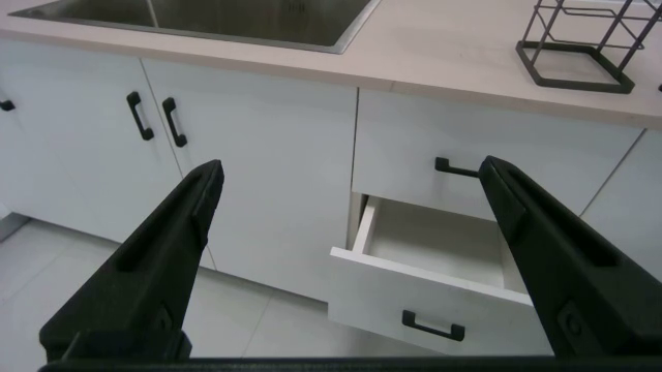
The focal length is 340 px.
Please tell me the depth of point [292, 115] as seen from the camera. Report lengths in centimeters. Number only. 56.4
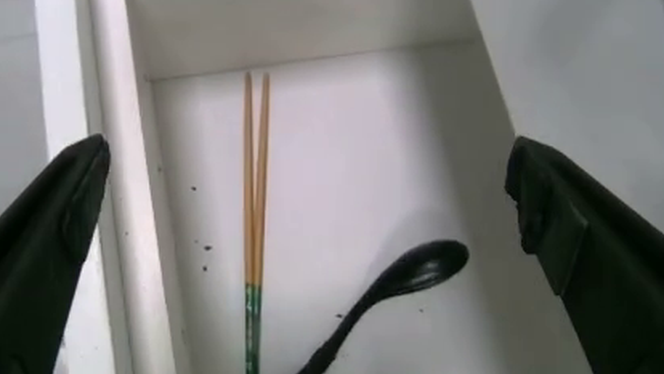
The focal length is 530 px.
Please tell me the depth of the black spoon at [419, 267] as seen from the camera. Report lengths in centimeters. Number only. 38.3
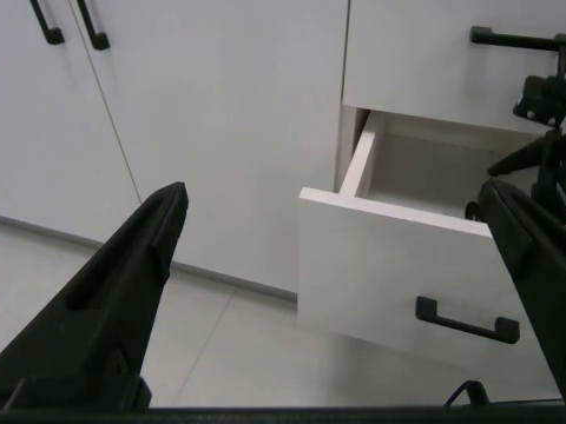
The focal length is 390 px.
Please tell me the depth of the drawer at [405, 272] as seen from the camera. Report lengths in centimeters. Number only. 38.4
